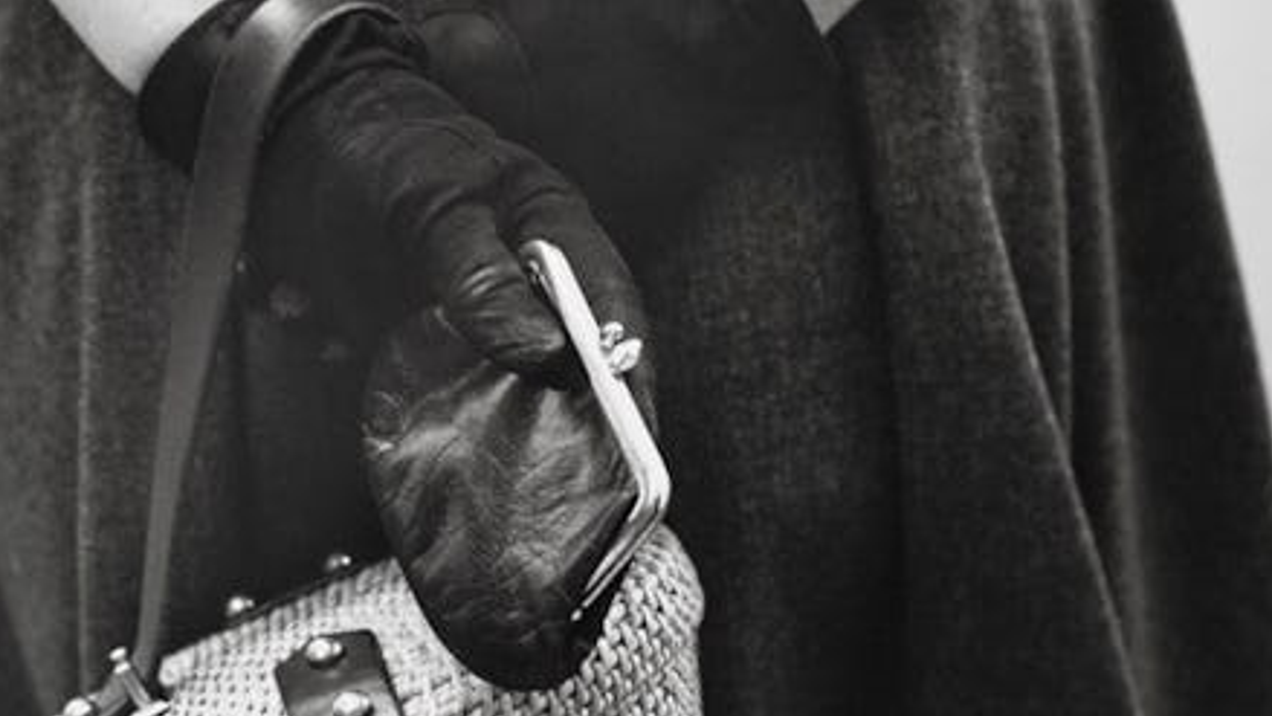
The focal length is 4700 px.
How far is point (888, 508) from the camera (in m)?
1.574
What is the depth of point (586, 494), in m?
1.363
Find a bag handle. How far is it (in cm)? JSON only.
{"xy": [204, 317], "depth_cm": 144.7}
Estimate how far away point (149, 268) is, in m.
1.556
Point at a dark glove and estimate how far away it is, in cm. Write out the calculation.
Position in the image: (389, 189)
Endpoints: (169, 50), (638, 329)
Size in pixels = √((638 − 169)² + (329 − 50)²) = 546 px
Physical size ≈ 16.4 cm
Depth = focal length × physical size ÷ size in pixels = 4700 × 16.4 ÷ 546 = 141.2 cm
